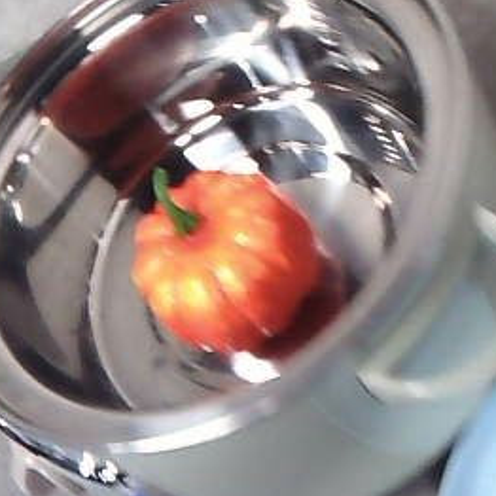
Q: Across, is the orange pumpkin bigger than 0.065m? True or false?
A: true
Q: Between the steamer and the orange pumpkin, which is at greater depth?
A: the orange pumpkin
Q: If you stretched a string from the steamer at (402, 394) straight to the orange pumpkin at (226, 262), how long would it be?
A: 0.104m
